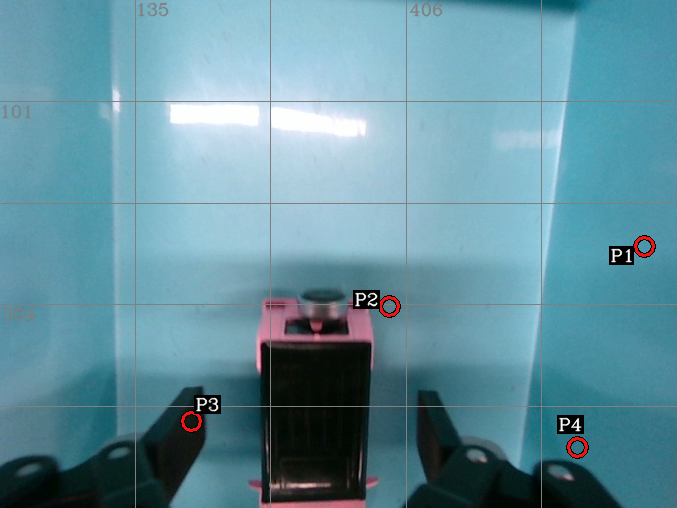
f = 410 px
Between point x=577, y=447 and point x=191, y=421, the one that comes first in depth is point x=191, y=421.
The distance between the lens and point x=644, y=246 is 15.5 cm.
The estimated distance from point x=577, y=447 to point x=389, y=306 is 10.6 cm.
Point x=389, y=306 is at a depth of 21.1 cm.
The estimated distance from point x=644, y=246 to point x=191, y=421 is 17.8 cm.
